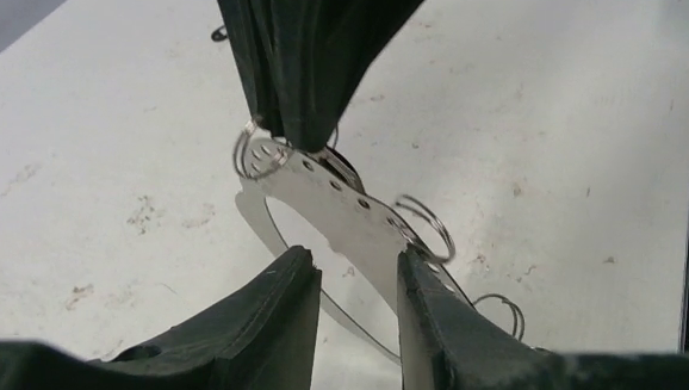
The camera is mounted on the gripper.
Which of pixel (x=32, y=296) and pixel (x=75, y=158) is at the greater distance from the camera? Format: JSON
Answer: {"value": "pixel (x=75, y=158)"}
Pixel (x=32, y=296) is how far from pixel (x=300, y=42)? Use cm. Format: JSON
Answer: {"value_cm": 34.0}
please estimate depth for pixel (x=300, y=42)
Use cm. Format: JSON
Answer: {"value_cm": 10.9}
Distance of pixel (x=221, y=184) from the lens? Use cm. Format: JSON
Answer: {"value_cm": 38.9}
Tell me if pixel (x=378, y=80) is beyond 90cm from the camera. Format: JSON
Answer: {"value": false}
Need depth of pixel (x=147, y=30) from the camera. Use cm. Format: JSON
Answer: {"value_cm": 57.2}
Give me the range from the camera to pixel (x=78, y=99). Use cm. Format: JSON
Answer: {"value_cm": 51.2}
